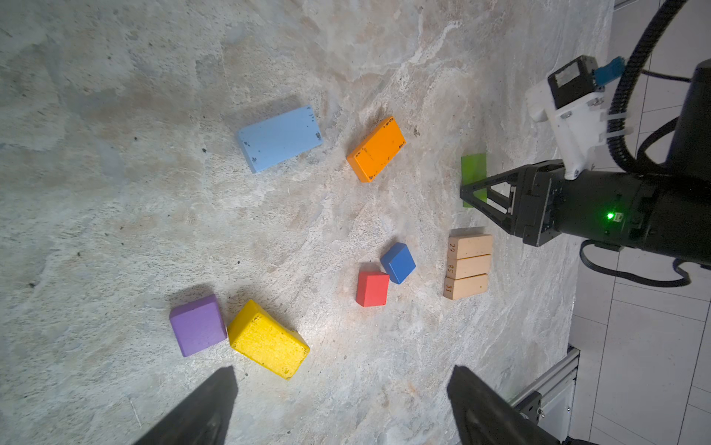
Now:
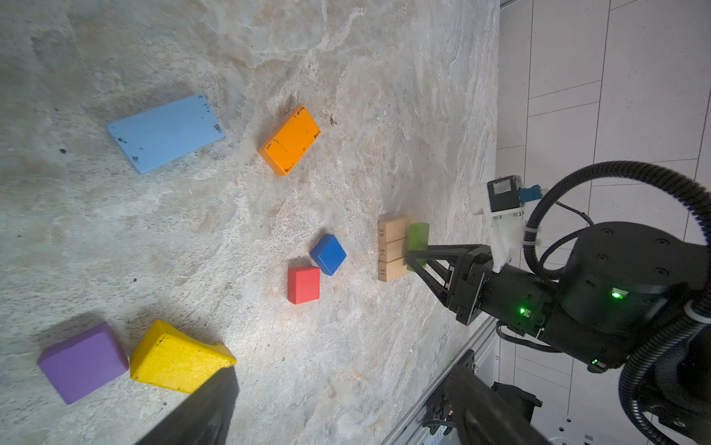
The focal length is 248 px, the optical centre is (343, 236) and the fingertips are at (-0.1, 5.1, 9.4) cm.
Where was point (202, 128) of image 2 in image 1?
[305, 135]
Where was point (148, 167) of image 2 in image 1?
[262, 167]
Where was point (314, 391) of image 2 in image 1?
[368, 396]
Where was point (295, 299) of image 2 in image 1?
[363, 301]
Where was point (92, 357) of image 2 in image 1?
[204, 322]
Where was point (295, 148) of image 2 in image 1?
[381, 157]
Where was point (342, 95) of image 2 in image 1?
[428, 107]
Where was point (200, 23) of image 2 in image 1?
[313, 43]
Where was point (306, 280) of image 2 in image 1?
[375, 284]
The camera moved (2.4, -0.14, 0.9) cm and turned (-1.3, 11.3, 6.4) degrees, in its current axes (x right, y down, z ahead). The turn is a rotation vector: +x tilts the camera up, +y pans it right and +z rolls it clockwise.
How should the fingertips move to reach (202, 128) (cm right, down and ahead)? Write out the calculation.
Match in image 1: (305, 135)
Lens distortion: small
Corrected for the turn = (305, 135) rotated by (1.3, -11.3, -6.4) degrees = (240, 130)
Parallax in x = 240 - 202 = 38 px
Pixels from centre = 240 - 343 = -103 px
Depth = (focal length * move right - pixels from centre * move ahead) / parallax = (248 * 2.4 - (-103) * 0.9) / 38 = (595.2 - (-92.7)) / 38 = 687.9 / 38 = 18.1 cm
Right of the camera ~ -10.3 cm
Down from the camera ~ -7.4 cm
From the fingertips = (right, down, depth) - fingertips = (-10.3, -7.4, 18.1) - (-0.1, 5.1, 9.4) = (-10.2, -12.5, 8.7) cm
Is that point where the fingertips would close? no
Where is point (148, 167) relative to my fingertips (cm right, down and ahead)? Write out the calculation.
Match in image 1: (262, 167)
Lens distortion: small
Corrected for the turn = (262, 167) rotated by (1.3, -11.3, -6.4) degrees = (194, 167)
Parallax in x = 194 - 148 = 46 px
Pixels from centre = 194 - 343 = -149 px
Depth = (focal length * move right - pixels from centre * move ahead) / parallax = (248 * 2.4 - (-149) * 0.9) / 46 = (595.2 - (-134.1)) / 46 = 729.3 / 46 = 15.9 cm
Right of the camera ~ -12.5 cm
Down from the camera ~ -4.2 cm
From the fingertips = (right, down, depth) - fingertips = (-12.5, -4.2, 15.9) - (-0.1, 5.1, 9.4) = (-12.4, -9.3, 6.5) cm
Is that point where the fingertips would close? no
